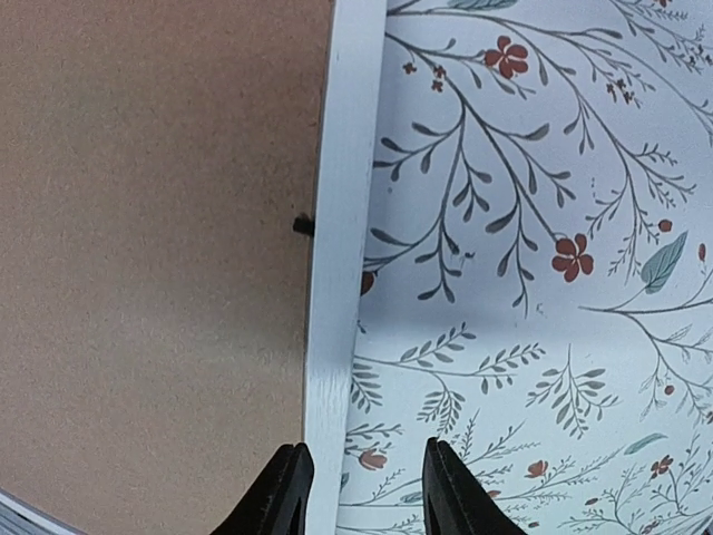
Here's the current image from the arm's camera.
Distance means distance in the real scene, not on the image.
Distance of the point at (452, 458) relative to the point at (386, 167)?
about 88 millimeters
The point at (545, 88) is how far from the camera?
about 112 millimeters
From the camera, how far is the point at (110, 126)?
about 107 millimeters
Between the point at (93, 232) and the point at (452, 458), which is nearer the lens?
the point at (452, 458)
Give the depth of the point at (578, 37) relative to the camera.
about 106 millimeters
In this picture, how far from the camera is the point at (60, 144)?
about 108 millimeters
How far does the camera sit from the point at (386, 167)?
about 120 millimeters
